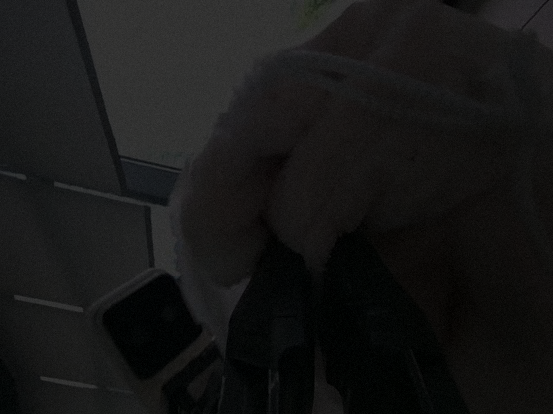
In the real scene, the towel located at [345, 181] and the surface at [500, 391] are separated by 6.1 cm, point to point.
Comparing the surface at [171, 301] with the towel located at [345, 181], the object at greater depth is the surface at [171, 301].
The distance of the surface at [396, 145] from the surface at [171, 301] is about 14.2 cm.
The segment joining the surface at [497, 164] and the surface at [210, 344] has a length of 14.4 cm.
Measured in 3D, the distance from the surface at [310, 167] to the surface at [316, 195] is 0.6 cm.
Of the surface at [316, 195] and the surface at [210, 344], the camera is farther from the surface at [210, 344].
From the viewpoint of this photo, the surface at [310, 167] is 6.8 cm away.
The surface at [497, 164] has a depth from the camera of 6.9 cm.
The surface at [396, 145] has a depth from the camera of 6.7 cm.
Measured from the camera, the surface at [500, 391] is 7.7 cm away.
